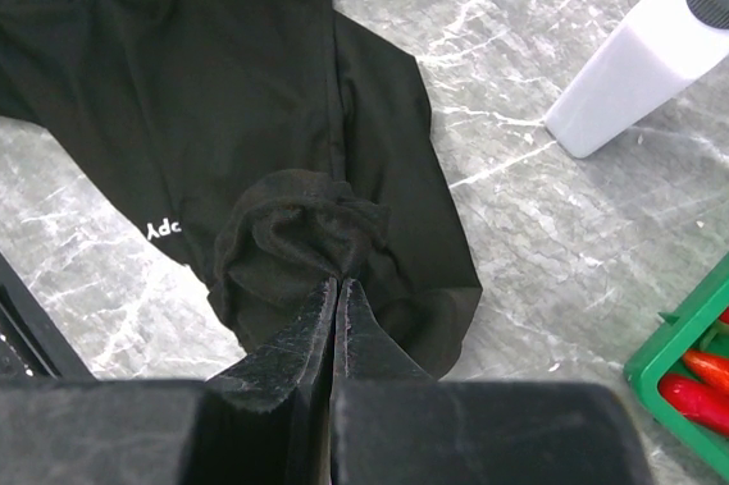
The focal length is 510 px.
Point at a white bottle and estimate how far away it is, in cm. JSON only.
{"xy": [678, 32], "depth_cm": 23.2}
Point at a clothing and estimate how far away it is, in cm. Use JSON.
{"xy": [251, 127], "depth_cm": 40.0}
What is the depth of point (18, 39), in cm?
44.6
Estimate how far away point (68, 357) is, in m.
0.41
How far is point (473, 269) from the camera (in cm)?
37.8
